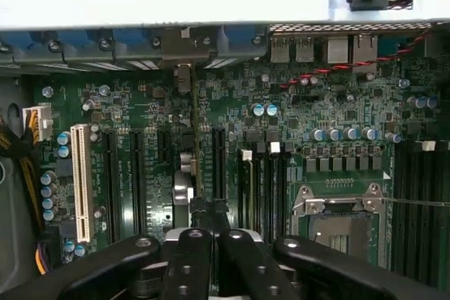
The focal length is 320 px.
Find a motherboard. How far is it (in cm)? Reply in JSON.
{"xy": [299, 157], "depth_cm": 24.7}
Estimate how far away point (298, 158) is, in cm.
24.7
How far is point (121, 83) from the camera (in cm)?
23.8
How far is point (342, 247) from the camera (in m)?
0.25
